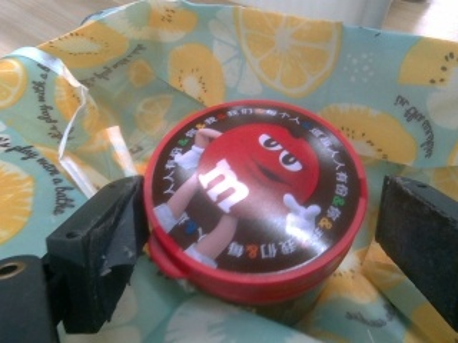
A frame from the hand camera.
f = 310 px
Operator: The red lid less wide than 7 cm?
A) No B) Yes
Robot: B)
